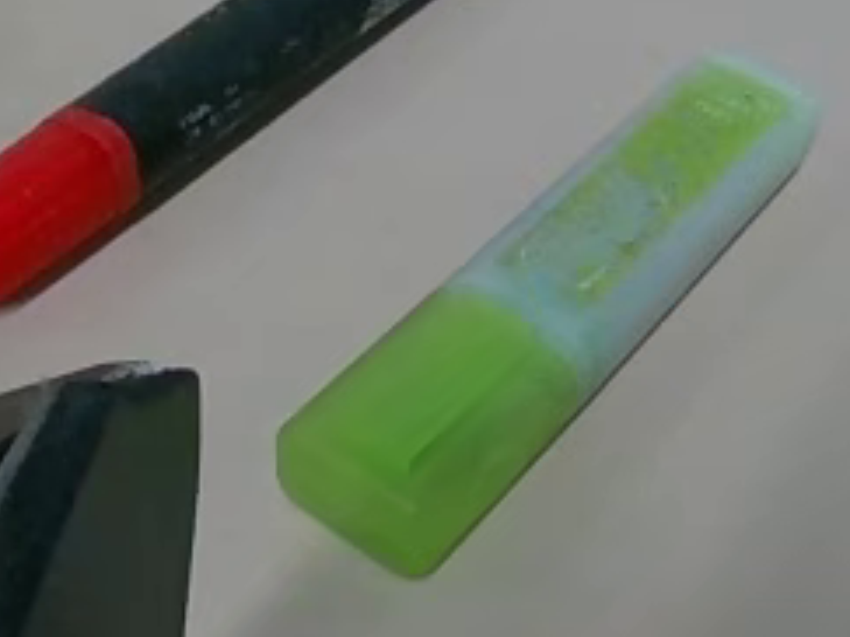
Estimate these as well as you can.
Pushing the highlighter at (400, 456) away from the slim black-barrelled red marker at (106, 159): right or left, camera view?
right
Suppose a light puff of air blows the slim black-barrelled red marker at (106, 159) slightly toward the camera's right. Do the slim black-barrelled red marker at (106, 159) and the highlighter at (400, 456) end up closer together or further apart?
closer together
